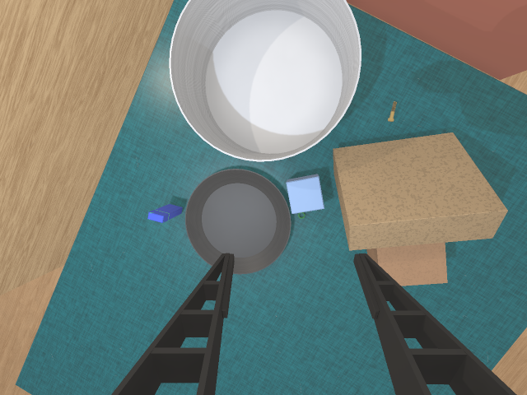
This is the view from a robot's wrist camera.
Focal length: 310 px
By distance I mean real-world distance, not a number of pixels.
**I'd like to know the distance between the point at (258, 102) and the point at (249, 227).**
about 7.3 inches

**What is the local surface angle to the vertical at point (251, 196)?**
about 90°

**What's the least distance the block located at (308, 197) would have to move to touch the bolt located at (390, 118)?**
about 4.7 inches

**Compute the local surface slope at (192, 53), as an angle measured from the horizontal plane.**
about 87°

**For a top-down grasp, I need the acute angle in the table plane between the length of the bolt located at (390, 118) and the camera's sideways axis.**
about 80°

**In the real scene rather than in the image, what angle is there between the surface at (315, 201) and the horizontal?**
about 0°

